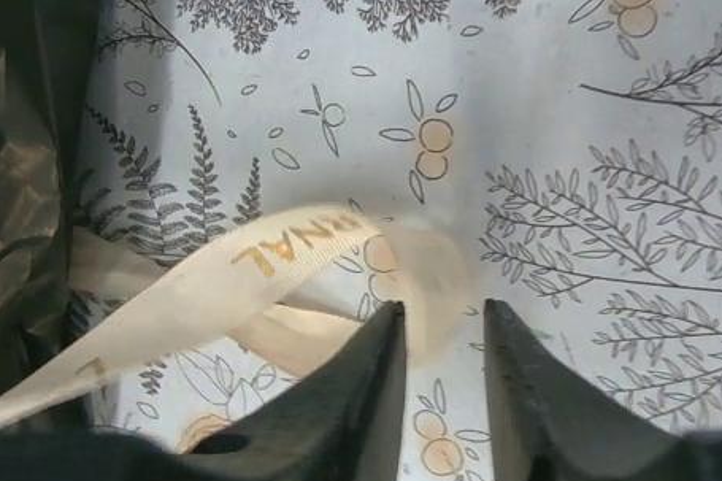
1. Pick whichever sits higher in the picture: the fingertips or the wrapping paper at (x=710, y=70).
The wrapping paper at (x=710, y=70).
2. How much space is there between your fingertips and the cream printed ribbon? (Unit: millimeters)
~87 mm.
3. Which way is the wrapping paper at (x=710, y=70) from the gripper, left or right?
Right.
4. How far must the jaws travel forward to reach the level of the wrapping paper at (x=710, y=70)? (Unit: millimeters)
~49 mm.
